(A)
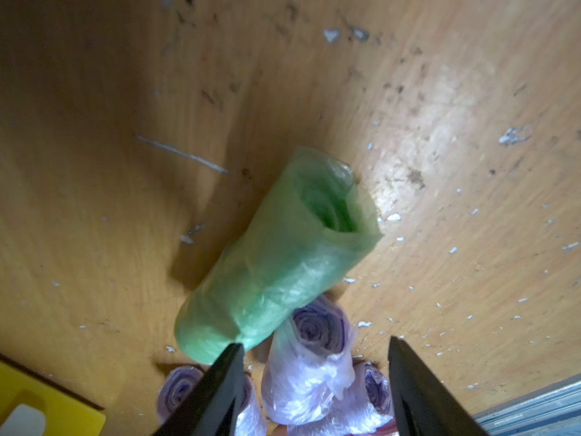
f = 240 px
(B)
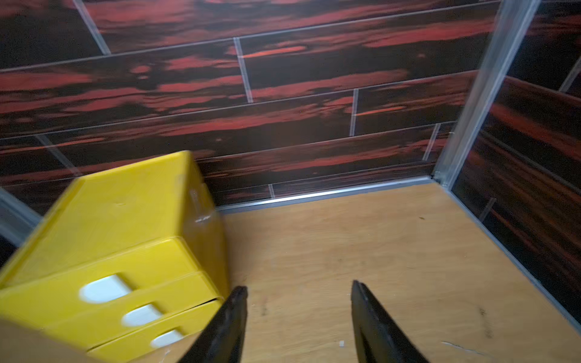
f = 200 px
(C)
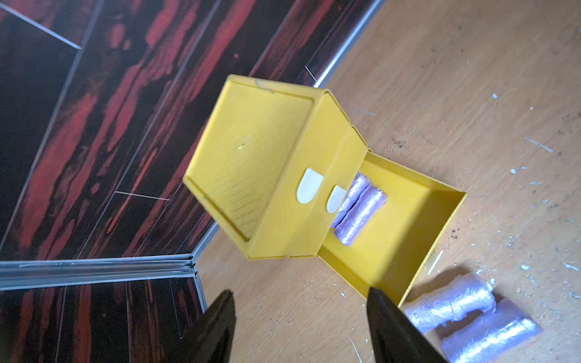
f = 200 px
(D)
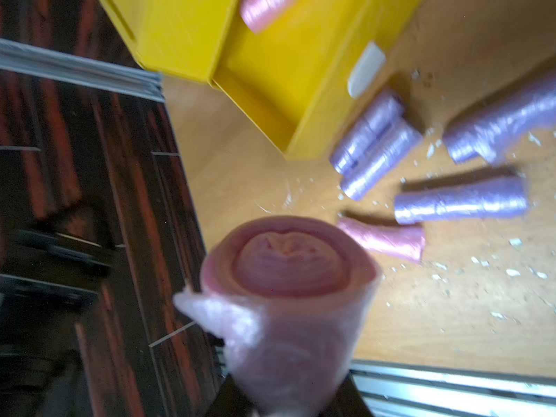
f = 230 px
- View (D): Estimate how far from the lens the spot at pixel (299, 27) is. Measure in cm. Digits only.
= 26.7
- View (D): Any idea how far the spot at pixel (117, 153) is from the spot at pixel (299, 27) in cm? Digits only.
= 53.9
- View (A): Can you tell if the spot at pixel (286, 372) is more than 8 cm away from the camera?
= yes
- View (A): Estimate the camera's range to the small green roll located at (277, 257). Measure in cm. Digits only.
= 8.0
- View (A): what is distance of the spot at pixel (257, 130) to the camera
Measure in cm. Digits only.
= 8.3
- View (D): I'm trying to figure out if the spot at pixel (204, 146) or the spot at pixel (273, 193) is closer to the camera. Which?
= spot at pixel (273, 193)
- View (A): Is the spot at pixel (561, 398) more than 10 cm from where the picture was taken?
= yes
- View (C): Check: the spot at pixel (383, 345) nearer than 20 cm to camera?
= yes
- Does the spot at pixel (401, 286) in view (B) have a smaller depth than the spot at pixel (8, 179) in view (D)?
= yes
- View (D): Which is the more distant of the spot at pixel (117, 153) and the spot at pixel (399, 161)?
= spot at pixel (117, 153)
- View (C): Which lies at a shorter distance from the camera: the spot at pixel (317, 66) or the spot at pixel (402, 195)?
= spot at pixel (402, 195)
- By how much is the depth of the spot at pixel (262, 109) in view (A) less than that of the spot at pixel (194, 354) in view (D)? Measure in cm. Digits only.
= 52.2
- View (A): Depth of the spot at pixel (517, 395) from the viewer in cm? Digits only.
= 21.0
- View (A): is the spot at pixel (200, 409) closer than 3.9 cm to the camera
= no
